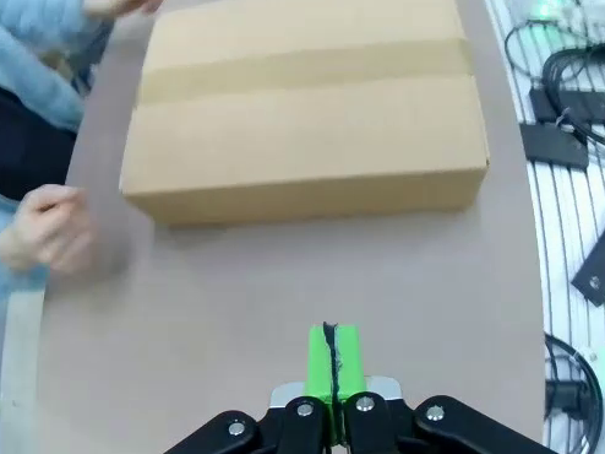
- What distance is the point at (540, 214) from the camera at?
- That's 56.9 centimeters.
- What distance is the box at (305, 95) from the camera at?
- That's 41.1 centimeters.
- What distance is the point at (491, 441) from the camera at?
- That's 8.5 centimeters.
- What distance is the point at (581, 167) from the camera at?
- That's 56.7 centimeters.
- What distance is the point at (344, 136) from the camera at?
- That's 38.7 centimeters.
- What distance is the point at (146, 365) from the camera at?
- That's 45.5 centimeters.
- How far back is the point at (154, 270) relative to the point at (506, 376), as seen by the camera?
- About 10.0 centimeters.
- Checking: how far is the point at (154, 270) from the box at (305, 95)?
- 25.8 centimeters
